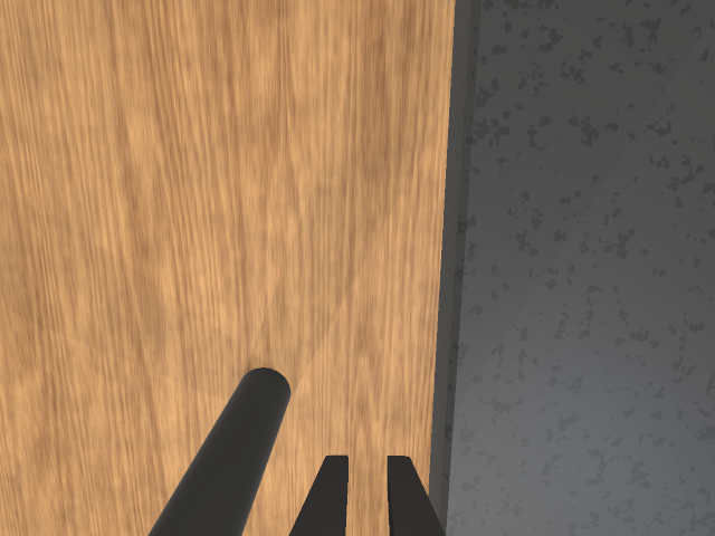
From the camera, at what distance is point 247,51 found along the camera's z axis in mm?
693

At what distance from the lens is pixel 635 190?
0.118m

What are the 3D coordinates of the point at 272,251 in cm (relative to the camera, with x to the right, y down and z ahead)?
(-13.6, -2.6, 76.0)

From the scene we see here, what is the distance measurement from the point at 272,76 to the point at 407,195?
266 mm

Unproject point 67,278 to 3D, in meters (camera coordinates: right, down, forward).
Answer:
(-0.477, 0.017, 0.783)

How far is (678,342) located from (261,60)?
2.267ft

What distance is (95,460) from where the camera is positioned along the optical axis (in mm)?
861

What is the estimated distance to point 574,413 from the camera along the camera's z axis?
13.3cm

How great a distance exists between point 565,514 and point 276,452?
775 millimetres

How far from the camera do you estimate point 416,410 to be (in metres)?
0.815

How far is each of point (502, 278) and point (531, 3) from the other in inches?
2.58

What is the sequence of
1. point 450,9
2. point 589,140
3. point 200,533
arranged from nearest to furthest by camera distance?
point 589,140 < point 200,533 < point 450,9

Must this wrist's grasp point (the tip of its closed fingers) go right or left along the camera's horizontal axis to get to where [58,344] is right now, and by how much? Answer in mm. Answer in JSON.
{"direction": "left", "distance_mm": 511}

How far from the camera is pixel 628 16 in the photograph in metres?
0.110

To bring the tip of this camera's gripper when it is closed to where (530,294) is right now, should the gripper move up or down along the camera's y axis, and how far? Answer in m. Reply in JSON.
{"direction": "up", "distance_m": 0.036}

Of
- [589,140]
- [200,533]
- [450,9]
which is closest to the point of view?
[589,140]

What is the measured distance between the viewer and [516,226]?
0.399ft

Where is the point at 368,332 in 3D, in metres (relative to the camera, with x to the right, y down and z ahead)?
(0.017, 0.106, 0.785)

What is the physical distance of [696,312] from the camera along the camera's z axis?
4.92 inches

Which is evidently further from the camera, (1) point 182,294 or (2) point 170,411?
(2) point 170,411

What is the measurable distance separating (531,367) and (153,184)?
730 millimetres

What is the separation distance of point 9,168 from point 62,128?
0.359 ft

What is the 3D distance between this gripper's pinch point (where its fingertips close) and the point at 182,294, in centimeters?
73.8

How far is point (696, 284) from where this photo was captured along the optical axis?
4.85 inches

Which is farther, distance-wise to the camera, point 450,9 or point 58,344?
point 58,344

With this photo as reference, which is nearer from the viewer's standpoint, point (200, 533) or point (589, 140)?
point (589, 140)

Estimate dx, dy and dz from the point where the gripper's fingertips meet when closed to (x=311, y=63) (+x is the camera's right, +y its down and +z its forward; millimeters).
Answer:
(-70, -341, 590)
